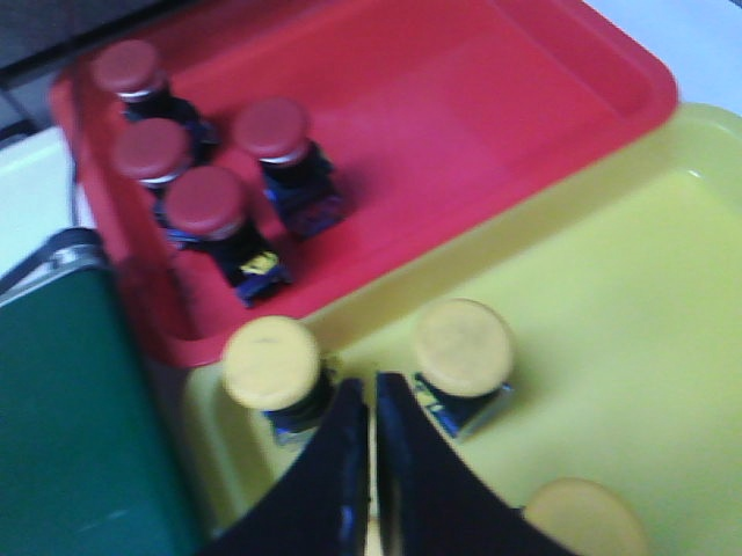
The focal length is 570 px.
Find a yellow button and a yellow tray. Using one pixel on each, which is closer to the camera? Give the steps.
Yellow button: pixel (271, 364), depth: about 21.7 cm
Yellow tray: pixel (611, 272), depth: about 30.2 cm
Compare the depths: 21.7 < 30.2
Closer: yellow button
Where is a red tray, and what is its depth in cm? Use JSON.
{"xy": [455, 107], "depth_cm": 37.7}
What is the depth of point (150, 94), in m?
0.317
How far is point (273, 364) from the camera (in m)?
0.217
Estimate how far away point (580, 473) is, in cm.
25.6
